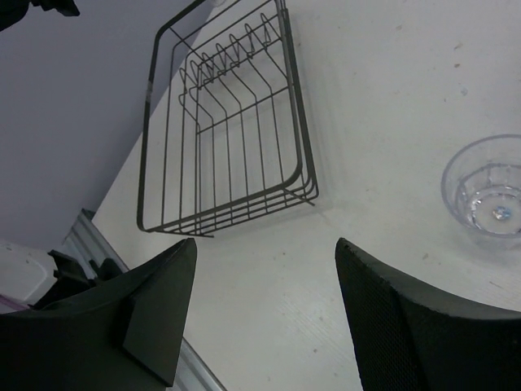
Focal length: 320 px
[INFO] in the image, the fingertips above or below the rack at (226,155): below
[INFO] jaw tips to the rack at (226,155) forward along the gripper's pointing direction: 32 cm
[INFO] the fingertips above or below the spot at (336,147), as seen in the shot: below
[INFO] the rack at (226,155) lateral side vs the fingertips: left
